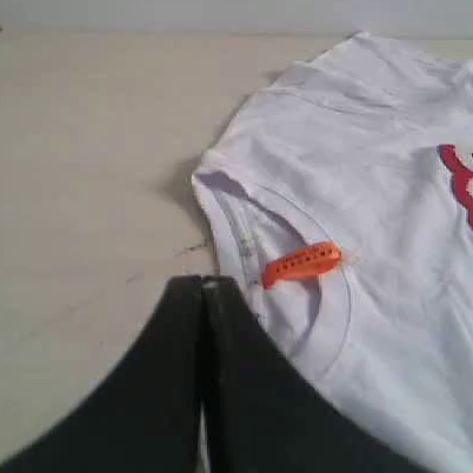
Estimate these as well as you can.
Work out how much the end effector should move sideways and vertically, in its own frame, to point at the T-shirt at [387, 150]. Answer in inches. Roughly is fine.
Aligning the claw with the T-shirt at [387, 150] in the gripper frame takes 6 inches to the right and 3 inches down.
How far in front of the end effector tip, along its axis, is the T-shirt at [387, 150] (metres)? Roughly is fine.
0.36 metres ahead.
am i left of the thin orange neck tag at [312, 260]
Yes
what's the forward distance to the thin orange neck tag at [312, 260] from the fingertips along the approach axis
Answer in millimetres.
I'd say 211 millimetres.
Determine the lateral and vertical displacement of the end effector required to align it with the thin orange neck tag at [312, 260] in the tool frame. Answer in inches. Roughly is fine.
The gripper should go 3 inches to the right and 4 inches down.
